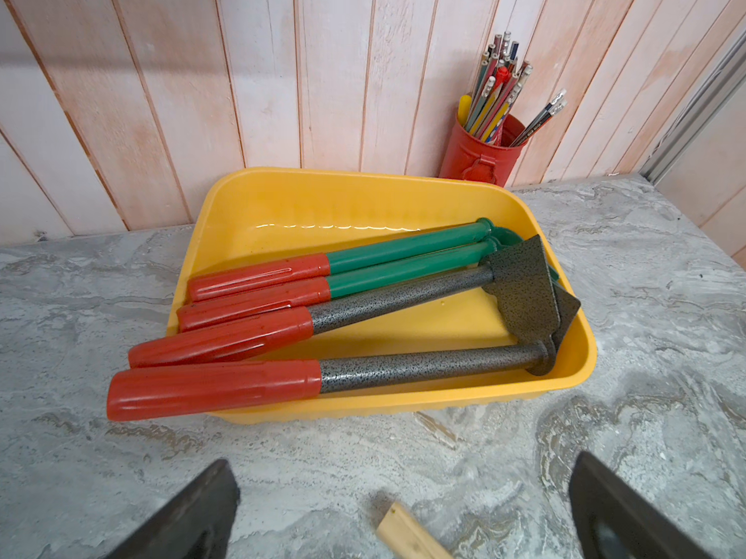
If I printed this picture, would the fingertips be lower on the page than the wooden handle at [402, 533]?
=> No.
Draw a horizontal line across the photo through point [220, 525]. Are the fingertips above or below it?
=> Above.
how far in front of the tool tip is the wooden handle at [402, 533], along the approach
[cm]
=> 7.6 centimeters.
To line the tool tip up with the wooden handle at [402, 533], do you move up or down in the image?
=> Down.
